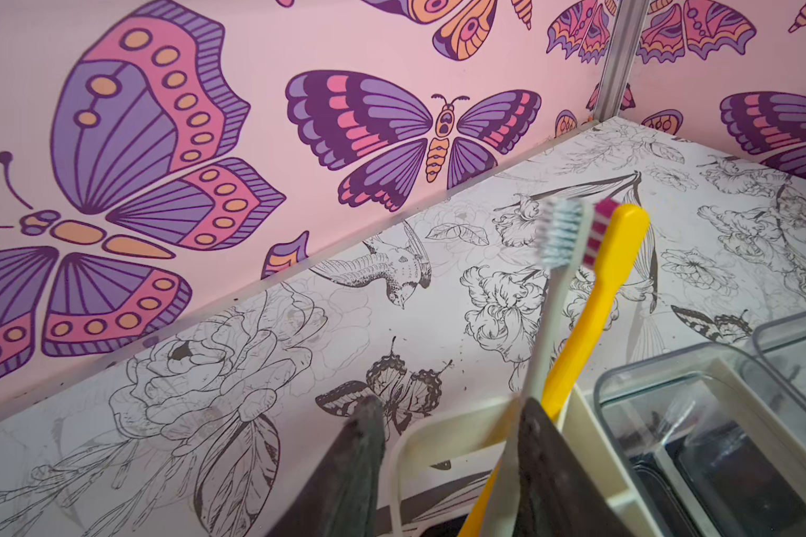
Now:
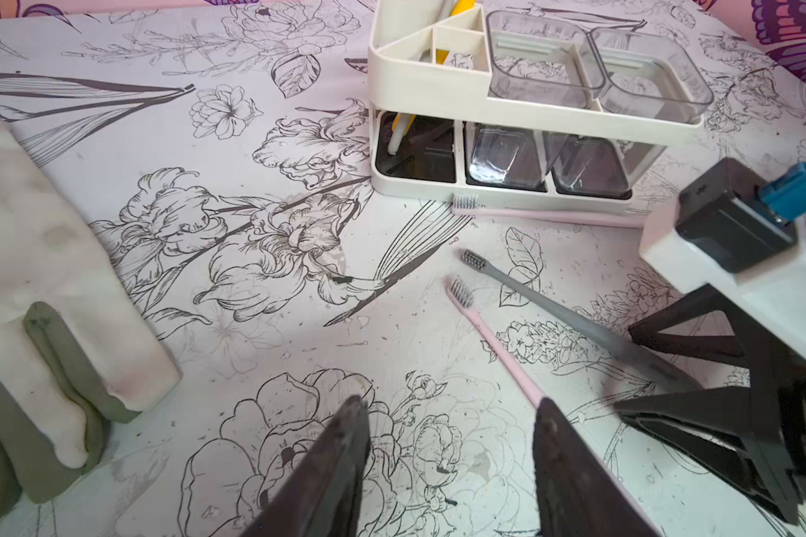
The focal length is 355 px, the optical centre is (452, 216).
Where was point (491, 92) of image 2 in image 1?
out of view
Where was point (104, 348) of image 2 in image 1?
out of view
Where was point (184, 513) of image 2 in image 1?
out of view
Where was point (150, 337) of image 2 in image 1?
out of view
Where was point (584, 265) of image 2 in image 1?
out of view
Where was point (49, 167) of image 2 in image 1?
out of view
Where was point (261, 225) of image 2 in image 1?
out of view
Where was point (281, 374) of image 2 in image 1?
out of view
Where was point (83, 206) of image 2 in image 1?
out of view
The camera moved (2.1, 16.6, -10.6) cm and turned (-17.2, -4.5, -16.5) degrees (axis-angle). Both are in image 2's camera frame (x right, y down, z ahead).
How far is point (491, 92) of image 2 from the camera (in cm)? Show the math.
Match in image 1: out of view, so can't triangulate
Depth ≈ 21.6 cm
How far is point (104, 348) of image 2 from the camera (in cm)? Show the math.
Match in image 1: out of view, so can't triangulate
Depth ≈ 18.4 cm
